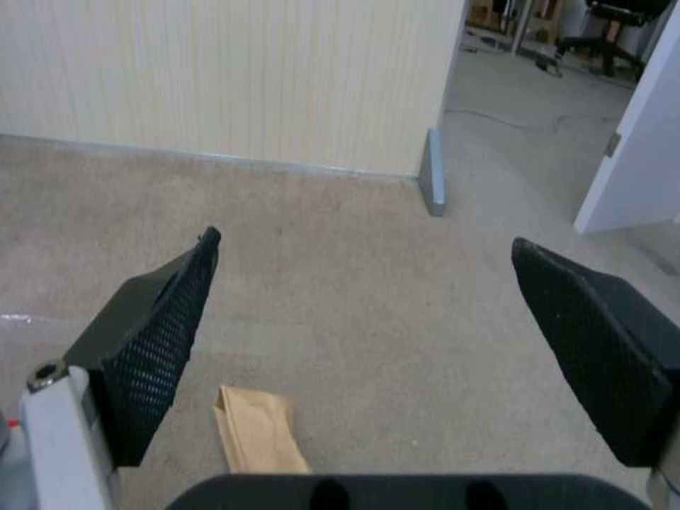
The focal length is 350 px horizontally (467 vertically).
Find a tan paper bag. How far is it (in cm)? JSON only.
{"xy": [253, 418], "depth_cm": 37.0}
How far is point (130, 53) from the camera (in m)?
0.714
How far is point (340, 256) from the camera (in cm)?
67.2
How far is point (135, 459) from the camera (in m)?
0.080
